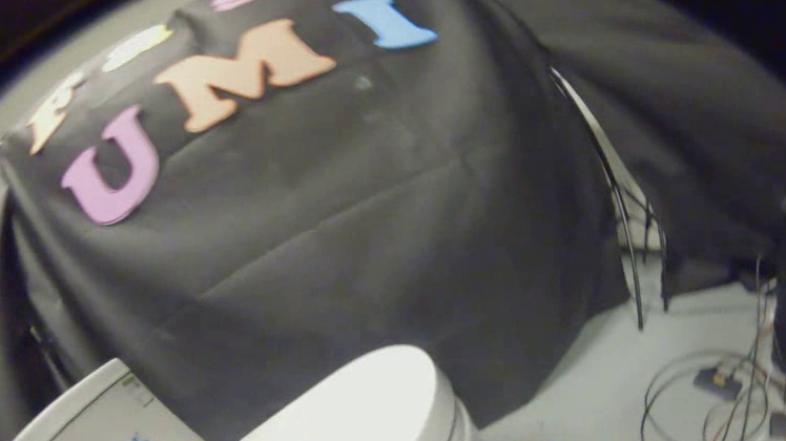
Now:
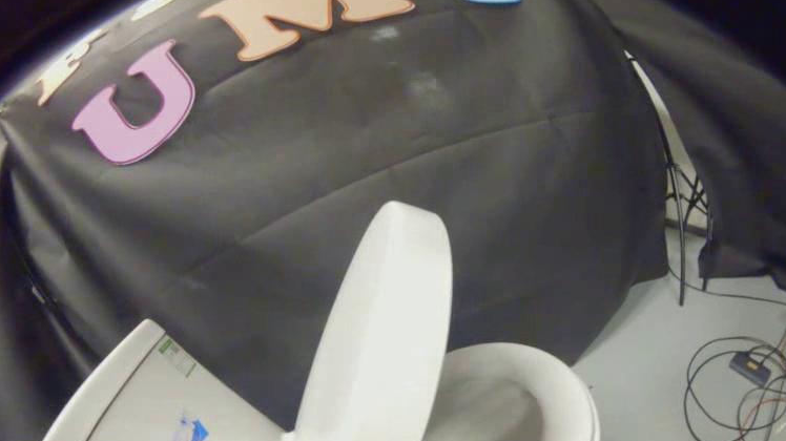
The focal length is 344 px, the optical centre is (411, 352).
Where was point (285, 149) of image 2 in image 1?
[230, 215]
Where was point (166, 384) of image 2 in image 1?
[124, 410]
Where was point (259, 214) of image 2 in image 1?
[211, 273]
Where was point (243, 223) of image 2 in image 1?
[199, 281]
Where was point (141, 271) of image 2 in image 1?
[121, 320]
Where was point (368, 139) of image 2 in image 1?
[296, 202]
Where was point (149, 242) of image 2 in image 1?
[127, 295]
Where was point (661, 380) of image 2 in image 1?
[616, 409]
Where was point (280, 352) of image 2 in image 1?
[237, 396]
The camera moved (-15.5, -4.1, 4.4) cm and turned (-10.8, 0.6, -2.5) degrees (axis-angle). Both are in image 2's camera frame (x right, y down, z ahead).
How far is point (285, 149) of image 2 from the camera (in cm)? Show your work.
Same point in image 1: (230, 215)
Lens distortion: too large to triangulate
Estimated depth ≈ 51.0 cm
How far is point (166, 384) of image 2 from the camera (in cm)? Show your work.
Same point in image 1: (124, 410)
Lens distortion: too large to triangulate
Estimated depth ≈ 38.7 cm
